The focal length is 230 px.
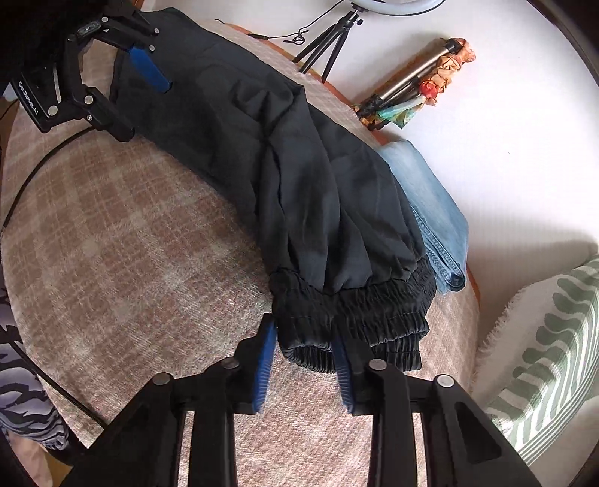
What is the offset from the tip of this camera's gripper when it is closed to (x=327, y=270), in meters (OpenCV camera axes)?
(0.014, -0.030, 0.013)

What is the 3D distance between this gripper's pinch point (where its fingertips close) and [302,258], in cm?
3.7

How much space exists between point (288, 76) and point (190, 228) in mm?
392

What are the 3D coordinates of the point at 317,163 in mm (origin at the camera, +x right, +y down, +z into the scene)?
(12, -78, 177)

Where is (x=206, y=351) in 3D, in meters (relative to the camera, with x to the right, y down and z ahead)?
(-0.051, 0.049, 0.109)

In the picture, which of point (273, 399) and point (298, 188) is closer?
point (273, 399)

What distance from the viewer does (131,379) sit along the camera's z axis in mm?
79

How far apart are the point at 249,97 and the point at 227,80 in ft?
0.12

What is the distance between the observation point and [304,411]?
0.13m

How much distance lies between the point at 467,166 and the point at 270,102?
0.43 metres

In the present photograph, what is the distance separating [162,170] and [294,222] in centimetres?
10.3

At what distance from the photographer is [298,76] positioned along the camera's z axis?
35.9cm

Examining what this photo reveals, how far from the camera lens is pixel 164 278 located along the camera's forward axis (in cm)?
11.1

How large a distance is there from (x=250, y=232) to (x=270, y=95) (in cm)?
16.7

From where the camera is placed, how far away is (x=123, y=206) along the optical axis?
0.356 feet

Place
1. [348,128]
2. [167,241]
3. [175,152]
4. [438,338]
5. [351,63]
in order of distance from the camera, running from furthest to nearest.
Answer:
[351,63], [348,128], [438,338], [175,152], [167,241]

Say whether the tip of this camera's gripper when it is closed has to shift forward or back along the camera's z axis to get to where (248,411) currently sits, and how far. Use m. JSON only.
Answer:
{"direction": "back", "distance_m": 0.074}

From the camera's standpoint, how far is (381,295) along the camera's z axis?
0.14m

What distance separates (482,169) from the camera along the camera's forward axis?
35.8cm

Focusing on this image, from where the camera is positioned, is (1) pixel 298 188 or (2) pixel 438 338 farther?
(2) pixel 438 338

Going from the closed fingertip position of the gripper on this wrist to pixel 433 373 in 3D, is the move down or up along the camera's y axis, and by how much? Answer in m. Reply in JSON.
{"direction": "down", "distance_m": 0.109}

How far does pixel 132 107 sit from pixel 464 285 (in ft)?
1.44

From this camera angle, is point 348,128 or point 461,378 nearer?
point 461,378

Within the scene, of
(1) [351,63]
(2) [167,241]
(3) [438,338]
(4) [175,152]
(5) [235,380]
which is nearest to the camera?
(5) [235,380]

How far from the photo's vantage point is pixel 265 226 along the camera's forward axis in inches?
5.55

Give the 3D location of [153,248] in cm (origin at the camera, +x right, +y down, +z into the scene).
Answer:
(-8.5, -0.6, 11.3)

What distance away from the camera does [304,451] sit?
0.12m
